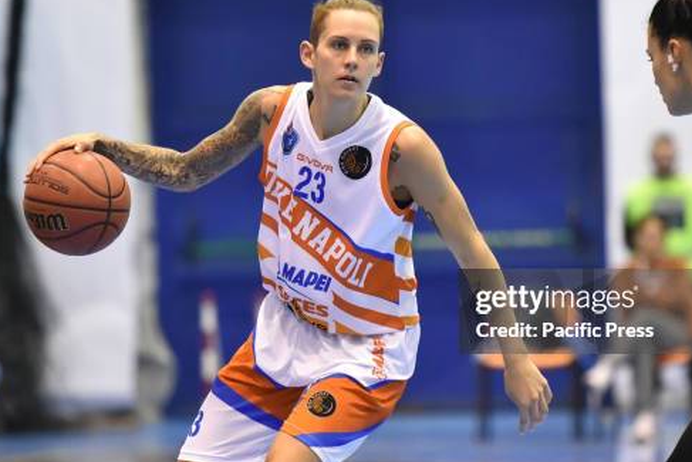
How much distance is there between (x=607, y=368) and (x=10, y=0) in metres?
6.36

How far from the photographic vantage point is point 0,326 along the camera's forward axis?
22476 millimetres

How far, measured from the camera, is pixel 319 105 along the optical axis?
29.9ft

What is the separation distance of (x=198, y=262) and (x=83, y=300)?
115 cm

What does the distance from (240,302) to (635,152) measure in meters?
3.58

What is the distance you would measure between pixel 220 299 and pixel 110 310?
107 centimetres

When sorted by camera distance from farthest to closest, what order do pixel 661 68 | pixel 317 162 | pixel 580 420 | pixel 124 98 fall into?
1. pixel 124 98
2. pixel 580 420
3. pixel 317 162
4. pixel 661 68

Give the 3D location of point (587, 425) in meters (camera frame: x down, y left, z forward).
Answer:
(1.42, -1.77, 21.08)

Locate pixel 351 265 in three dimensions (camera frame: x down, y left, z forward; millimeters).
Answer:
(105, -18, 8900)

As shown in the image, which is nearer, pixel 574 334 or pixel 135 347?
pixel 574 334

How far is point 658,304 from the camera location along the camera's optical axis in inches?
704

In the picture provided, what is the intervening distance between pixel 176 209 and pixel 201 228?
25 cm

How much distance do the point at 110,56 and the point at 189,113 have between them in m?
0.94

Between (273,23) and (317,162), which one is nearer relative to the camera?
(317,162)

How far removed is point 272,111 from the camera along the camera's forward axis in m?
9.27

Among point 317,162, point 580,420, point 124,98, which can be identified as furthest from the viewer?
point 124,98

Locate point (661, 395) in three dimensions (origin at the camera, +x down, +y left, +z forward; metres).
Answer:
(1.06, -2.02, 18.47)

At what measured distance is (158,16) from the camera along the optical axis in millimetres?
23479

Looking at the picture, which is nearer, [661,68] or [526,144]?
[661,68]

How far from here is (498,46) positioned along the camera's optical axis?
22.9m

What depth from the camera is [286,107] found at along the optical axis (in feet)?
30.2

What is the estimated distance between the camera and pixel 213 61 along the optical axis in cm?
2341

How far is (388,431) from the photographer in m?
21.1
